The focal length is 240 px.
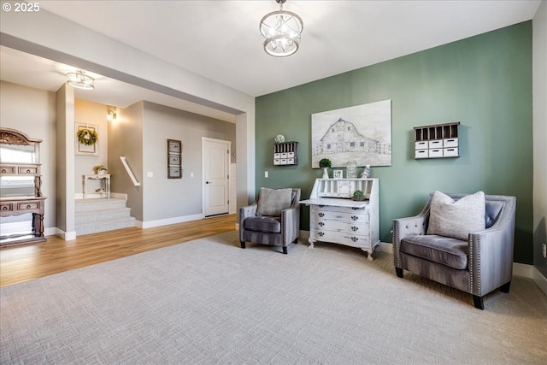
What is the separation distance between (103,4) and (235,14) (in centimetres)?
119

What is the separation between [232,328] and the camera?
1684 mm

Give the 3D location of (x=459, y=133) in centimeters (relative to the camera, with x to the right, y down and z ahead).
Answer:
(218, -57, 286)

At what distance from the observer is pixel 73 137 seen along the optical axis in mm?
4117

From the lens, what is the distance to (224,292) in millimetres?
2197

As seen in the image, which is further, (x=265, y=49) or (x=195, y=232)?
(x=195, y=232)

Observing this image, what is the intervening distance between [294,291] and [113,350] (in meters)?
1.37

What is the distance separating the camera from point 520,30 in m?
2.54

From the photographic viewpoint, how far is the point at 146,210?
5.06 m

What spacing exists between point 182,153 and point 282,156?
2761mm

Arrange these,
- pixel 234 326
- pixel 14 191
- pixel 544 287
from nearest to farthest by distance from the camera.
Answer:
pixel 234 326
pixel 544 287
pixel 14 191

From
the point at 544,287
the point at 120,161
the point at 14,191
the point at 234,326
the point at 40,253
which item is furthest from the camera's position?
the point at 120,161

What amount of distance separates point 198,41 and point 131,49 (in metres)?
0.84

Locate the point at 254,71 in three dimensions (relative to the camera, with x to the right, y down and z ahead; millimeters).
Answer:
(-286, -1655, 3629)

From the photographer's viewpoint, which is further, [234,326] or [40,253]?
[40,253]

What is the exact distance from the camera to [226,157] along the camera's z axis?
22.6 feet

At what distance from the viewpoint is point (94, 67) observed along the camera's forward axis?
2.72 meters

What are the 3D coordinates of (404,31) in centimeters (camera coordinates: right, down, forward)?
(144, -166, 267)

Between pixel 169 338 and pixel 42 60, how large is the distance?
3.96 meters

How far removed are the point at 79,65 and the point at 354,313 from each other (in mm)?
3662

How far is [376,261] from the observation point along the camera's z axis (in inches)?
117

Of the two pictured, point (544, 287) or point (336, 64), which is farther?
point (336, 64)

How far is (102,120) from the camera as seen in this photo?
5863 millimetres
